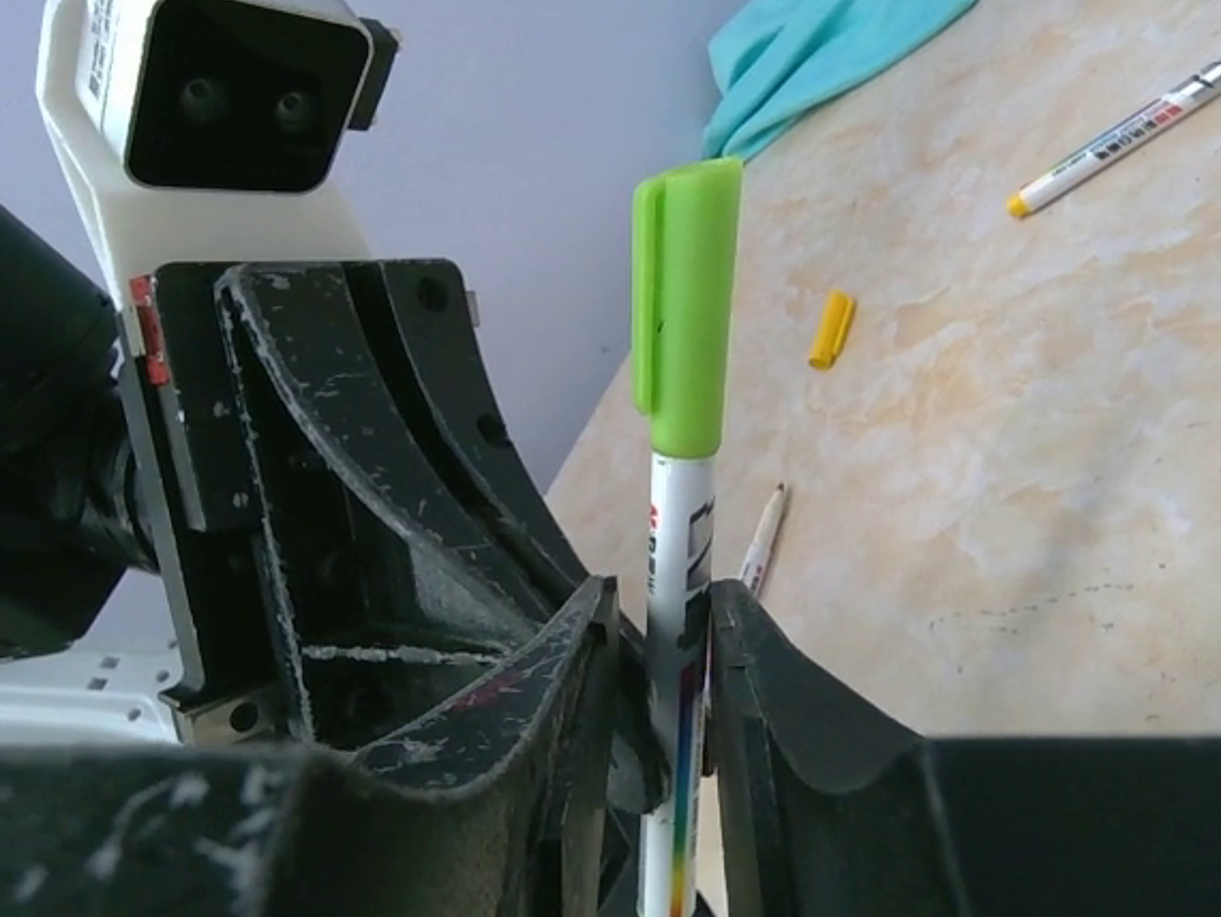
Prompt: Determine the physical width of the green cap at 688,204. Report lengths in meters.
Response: Approximately 0.014 meters.

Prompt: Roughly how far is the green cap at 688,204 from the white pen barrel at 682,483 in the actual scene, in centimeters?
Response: Approximately 4.0 centimeters.

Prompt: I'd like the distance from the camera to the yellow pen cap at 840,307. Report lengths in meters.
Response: Approximately 0.413 meters.

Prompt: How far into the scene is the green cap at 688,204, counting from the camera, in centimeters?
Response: Approximately 11.2 centimeters.

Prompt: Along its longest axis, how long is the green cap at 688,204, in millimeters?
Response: Approximately 40 millimeters.

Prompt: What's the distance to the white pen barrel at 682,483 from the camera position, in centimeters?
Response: Approximately 12.8 centimeters.

